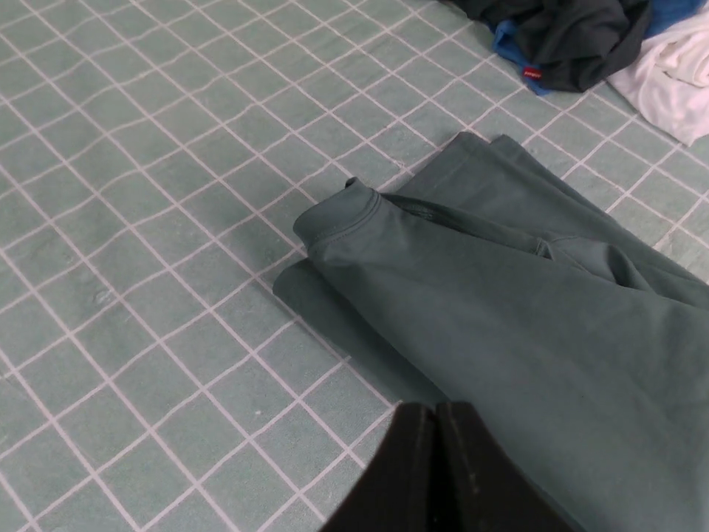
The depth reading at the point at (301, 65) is 66.6 cm.
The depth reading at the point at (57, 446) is 44.7 cm.
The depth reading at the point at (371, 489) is 8.5 cm.
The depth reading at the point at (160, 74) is 65.5 cm.
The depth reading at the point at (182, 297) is 51.2 cm.
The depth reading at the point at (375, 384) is 46.8 cm.
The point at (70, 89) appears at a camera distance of 64.4 cm.
